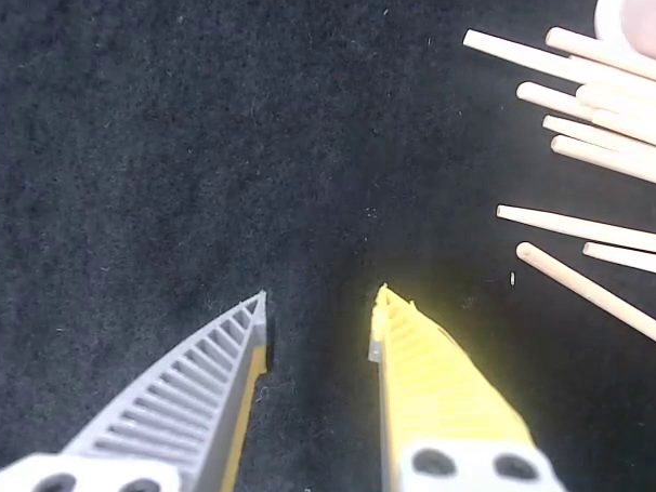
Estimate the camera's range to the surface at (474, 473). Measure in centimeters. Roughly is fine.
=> About 7 centimeters
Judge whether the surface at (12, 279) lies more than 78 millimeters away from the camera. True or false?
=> True
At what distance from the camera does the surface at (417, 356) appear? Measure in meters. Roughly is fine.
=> About 0.11 meters
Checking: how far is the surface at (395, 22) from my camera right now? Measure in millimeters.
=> About 165 millimeters
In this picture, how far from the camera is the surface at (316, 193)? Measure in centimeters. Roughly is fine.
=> About 16 centimeters
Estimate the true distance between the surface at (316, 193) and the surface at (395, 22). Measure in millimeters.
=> About 64 millimeters
